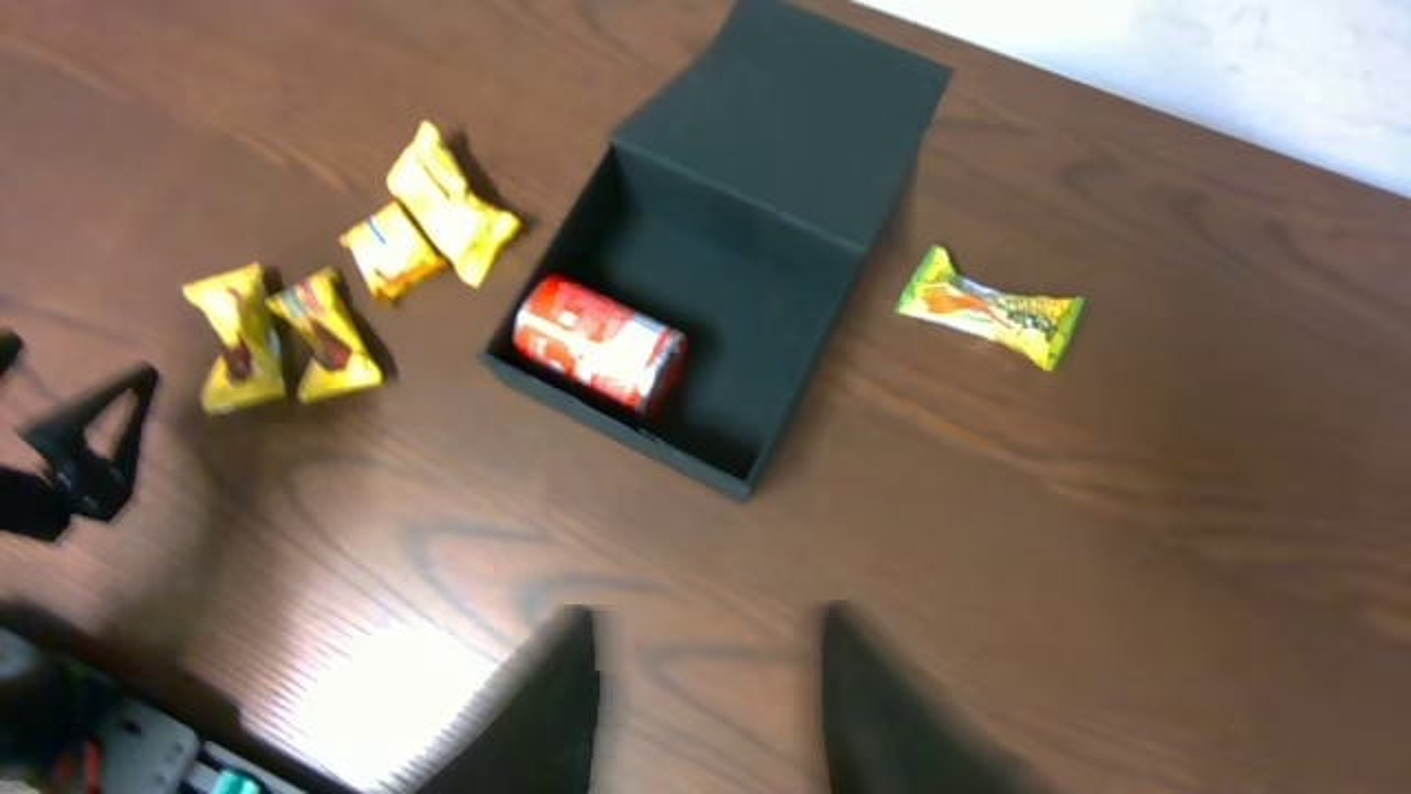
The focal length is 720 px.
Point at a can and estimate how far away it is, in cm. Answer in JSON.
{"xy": [596, 340], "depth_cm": 47.7}
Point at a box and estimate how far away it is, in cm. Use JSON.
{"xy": [737, 199], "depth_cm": 49.7}
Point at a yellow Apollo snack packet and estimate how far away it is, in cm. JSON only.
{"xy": [243, 382], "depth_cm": 51.4}
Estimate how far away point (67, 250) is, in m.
0.576
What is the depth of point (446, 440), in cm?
53.3
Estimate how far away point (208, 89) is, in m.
0.616
